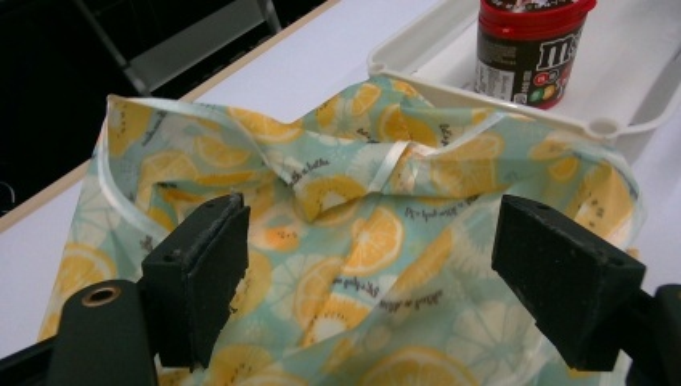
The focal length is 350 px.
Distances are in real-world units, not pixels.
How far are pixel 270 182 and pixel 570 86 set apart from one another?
24.5 cm

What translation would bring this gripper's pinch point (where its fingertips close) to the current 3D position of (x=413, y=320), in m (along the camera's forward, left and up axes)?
(0.032, -0.021, -0.046)

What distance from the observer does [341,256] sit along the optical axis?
0.693 ft

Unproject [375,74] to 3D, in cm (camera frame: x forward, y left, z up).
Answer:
(27.9, -2.7, 9.5)

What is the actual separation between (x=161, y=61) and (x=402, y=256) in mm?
1877

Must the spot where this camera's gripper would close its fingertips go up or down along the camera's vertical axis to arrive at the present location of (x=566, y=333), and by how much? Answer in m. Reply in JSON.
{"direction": "down", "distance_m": 0.022}

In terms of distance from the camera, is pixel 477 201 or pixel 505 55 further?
pixel 505 55

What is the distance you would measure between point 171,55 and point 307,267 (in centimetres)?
186.7

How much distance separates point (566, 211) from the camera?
15.9 centimetres

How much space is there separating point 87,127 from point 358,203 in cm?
151.7

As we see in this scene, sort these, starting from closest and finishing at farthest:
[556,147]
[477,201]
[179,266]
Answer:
1. [179,266]
2. [556,147]
3. [477,201]

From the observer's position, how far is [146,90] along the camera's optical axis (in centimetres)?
155.4

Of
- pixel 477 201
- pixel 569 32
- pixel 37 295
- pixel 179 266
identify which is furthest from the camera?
pixel 37 295

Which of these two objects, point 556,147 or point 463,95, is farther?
point 463,95

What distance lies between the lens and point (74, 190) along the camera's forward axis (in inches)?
13.61

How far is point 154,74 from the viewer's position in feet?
5.390

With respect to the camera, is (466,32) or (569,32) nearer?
(569,32)

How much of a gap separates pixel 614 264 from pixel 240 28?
81.43 inches

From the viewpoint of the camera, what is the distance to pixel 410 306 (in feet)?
0.471

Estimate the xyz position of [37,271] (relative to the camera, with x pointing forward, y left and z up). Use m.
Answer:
(0.281, 0.246, -0.063)

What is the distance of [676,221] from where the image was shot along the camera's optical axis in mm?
185

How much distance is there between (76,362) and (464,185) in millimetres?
190

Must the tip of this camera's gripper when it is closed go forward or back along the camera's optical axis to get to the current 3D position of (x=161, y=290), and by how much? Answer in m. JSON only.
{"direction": "back", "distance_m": 0.048}

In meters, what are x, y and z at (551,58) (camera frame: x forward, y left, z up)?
(0.224, -0.137, 0.087)

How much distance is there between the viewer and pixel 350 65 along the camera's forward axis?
0.377m

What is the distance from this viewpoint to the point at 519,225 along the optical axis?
0.284 feet

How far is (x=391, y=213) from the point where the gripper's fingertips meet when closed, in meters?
0.115
